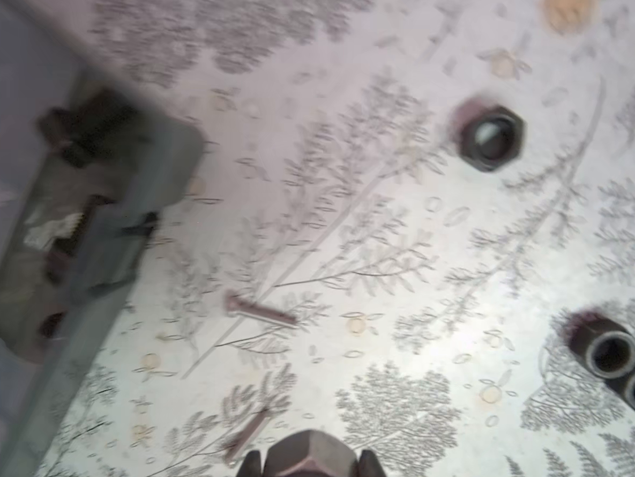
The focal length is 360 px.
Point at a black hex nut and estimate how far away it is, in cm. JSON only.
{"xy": [493, 134], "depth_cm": 14.1}
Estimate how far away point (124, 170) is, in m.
0.158
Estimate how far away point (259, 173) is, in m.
0.154
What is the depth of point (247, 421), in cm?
18.3
